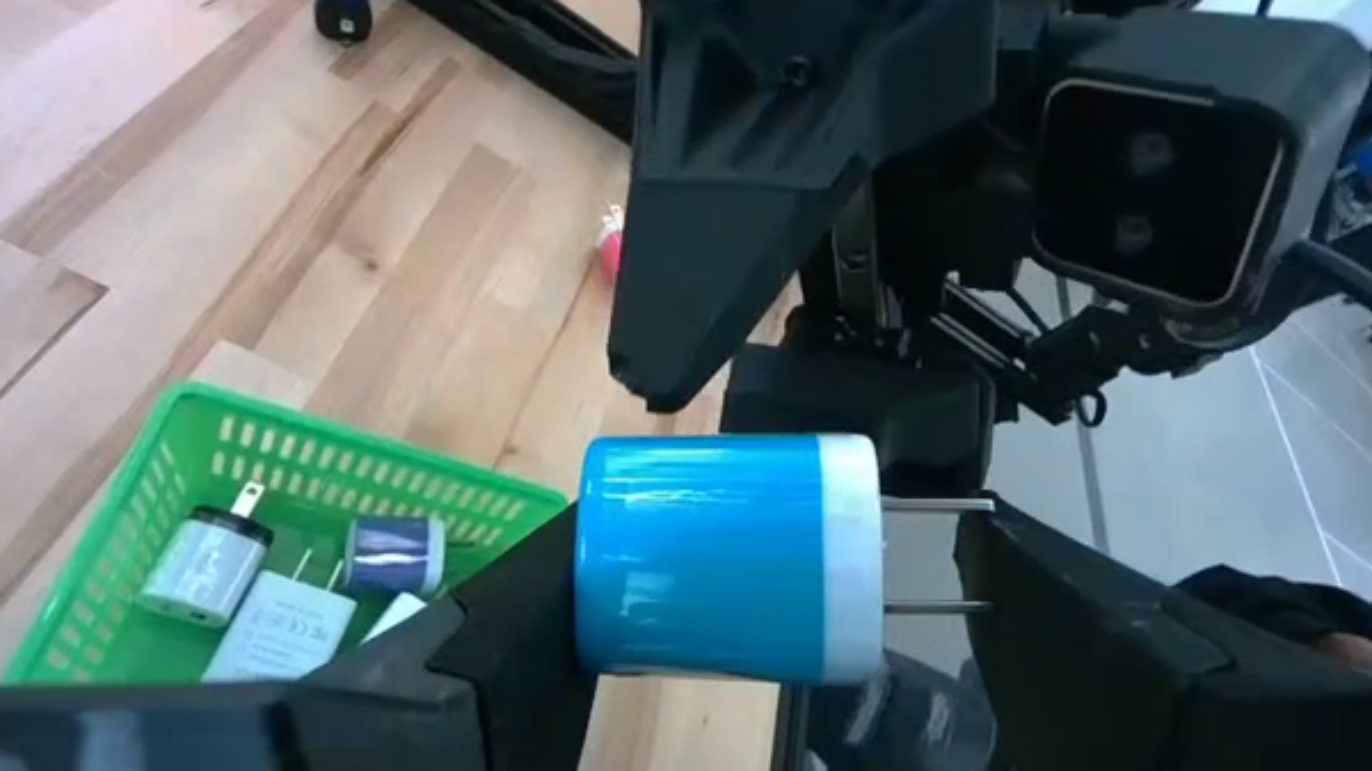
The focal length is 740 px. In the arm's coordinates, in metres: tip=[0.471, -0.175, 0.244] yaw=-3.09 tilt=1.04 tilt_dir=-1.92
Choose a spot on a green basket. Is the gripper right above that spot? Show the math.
Green basket: pixel (211, 444)
Going straight down, the gripper lands at: (385, 739)
Error right in the picture ~ -0.090 m
Error up in the picture ~ 0.092 m
Picture right, in the arm's axes = (cos(yaw), sin(yaw)) = (cos(-3.09), sin(-3.09)) = (-0.999, -0.052)
Picture up, in the arm's axes = (-sin(yaw), cos(yaw)) = (0.052, -0.999)
Move = error right * picture right + error up * picture up = -0.090 * (-0.999, -0.052) + 0.092 * (0.052, -0.999) = (0.095, -0.087) m
Goal = tip + move = (0.471, -0.175) + (0.095, -0.087) = (0.566, -0.262) m
Length of the move = sqrt(0.095**2 + (-0.087)**2) = 0.129 m
Lined up (within 0.02 m)? 0.129 >= 0.02, so no
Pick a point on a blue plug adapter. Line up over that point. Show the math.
Blue plug adapter: pixel (723, 552)
Going straight down, the gripper lands at: (385, 739)
Error right in the picture ~ -0.023 m, ignoring height (the point only appears right of the landing spot because of the viewpoint)
Error up in the picture ~ -0.015 m, ignoring height (the point only appears above the landing spot because of the viewpoint)
Picture right, in the arm's axes = (cos(yaw), sin(yaw)) = (cos(-3.09), sin(-3.09)) = (-0.999, -0.052)
Picture up, in the arm's axes = (-sin(yaw), cos(yaw)) = (0.052, -0.999)
Move = error right * picture right + error up * picture up = -0.023 * (-0.999, -0.052) + (-0.015) * (0.052, -0.999) = (0.022, 0.016) m
Goal = tip + move = (0.471, -0.175) + (0.022, 0.016) = (0.493, -0.159) m
Length of the move = sqrt(0.022**2 + 0.016**2) = 0.027 m
Lined up before moving (within 0.02 m)? 0.027 >= 0.02, so no
